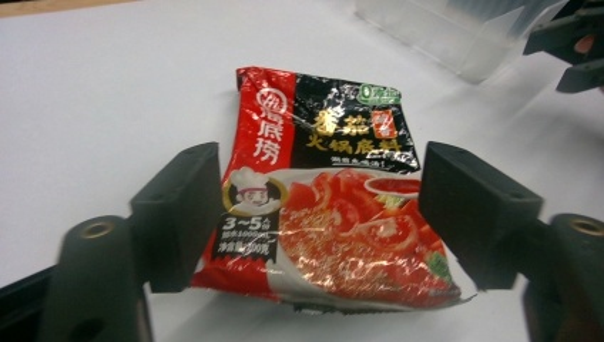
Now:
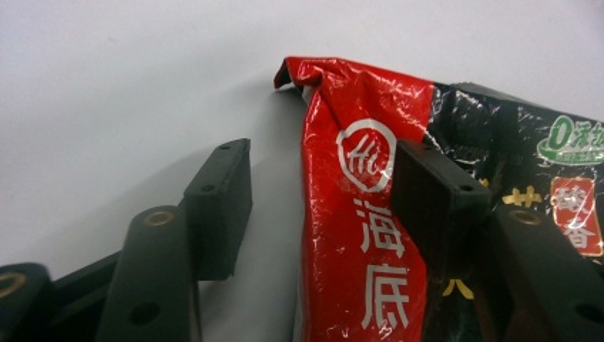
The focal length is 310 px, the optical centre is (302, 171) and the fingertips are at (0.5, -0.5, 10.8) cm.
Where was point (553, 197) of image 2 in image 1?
[372, 119]
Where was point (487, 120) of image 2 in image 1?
[323, 85]
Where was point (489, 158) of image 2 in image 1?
[329, 101]
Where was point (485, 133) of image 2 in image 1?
[324, 90]
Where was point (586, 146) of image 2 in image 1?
[382, 96]
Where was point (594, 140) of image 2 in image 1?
[388, 94]
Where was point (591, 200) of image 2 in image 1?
[390, 117]
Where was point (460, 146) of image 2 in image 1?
[311, 95]
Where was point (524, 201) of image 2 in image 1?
[356, 120]
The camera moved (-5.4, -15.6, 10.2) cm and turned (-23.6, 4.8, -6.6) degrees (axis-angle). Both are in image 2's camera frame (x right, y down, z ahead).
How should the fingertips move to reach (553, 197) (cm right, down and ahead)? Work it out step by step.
Same point in image 1: (372, 119)
Lens distortion: small
Without the rotation = (372, 119) rotated by (23.6, -4.8, 6.6) degrees = (369, -20)
Shift in y = -20 − 197 = -217 px
Pixels from centre = -20 − 171 = -191 px
Depth = (focal length × move down − pixels from centre × move ahead) ÷ shift = (310 × (-15.6) − (-191) × 10.2) ÷ (-217) = (-4836 − (-1948.2)) ÷ (-217) = -2887.8 ÷ (-217) = 13.3 cm
Right of the camera = (x − centre x) × depth ÷ focal length = (553 − 302) × 13.3 ÷ 310 = 10.8 cm
Down from the camera = (y − centre y) × depth ÷ focal length = (197 − 171) × 13.3 ÷ 310 = 1.1 cm
Offset = (right, down, depth) − fingertips = (10.8, 1.1, 13.3) − (0.5, -0.5, 10.8) = (10.3, 1.6, 2.5) cm
Is that point where the fingertips would close? no
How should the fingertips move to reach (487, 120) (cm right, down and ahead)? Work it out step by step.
Same point in image 1: (323, 85)
Lens distortion: small
Without the rotation = (323, 85) rotated by (23.6, -4.8, 6.6) degrees = (319, -77)
Shift in y = -77 − 120 = -197 px
Pixels from centre = -77 − 171 = -248 px
Depth = (focal length × move down − pixels from centre × move ahead) ÷ shift = (310 × (-15.6) − (-248) × 10.2) ÷ (-197) = (-4836 − (-2529.6)) ÷ (-197) = -2306.4 ÷ (-197) = 11.7 cm
Right of the camera = (x − centre x) × depth ÷ focal length = (487 − 302) × 11.7 ÷ 310 = 7.0 cm
Down from the camera = (y − centre y) × depth ÷ focal length = (120 − 171) × 11.7 ÷ 310 = -1.9 cm
Offset = (right, down, depth) − fingertips = (7.0, -1.9, 11.7) − (0.5, -0.5, 10.8) = (6.5, -1.4, 0.9) cm
Is that point where the fingertips would close? no
